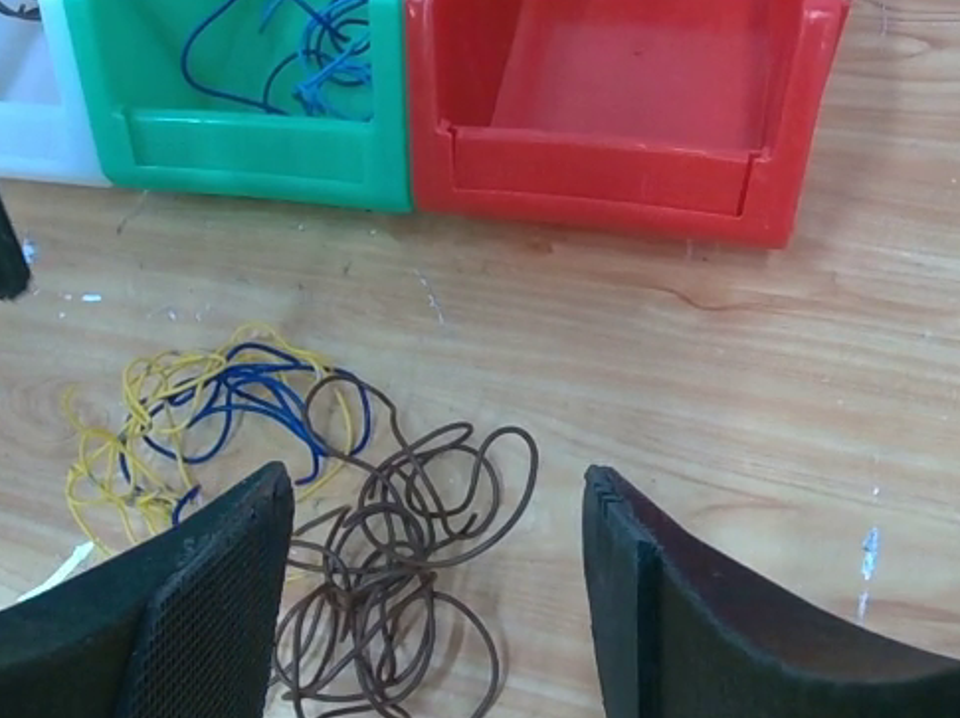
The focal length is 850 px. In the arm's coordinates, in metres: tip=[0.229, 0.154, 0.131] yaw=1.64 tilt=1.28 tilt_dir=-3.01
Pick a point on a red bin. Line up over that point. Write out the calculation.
Red bin: at (624, 30)
Going straight down, the gripper lands at: (534, 597)
Offset right in the image ≈ 0.041 m
Offset up in the image ≈ 0.212 m
Image right, in the arm's axes = (cos(yaw), sin(yaw)) = (cos(1.64), sin(1.64)) = (-0.069, 0.998)
Image up, in the arm's axes = (-sin(yaw), cos(yaw)) = (-0.998, -0.069)
Move = offset right × image right + offset up × image up = 0.041 × (-0.069, 0.998) + 0.212 × (-0.998, -0.069) = (-0.214, 0.026) m
Goal = tip + move = (0.229, 0.154) + (-0.214, 0.026) = (0.015, 0.180) m
Distance to move = √((-0.214)² + 0.026²) = 0.216 m
Lined up before moving (within 0.02 m)? 0.216 ≥ 0.02, so no
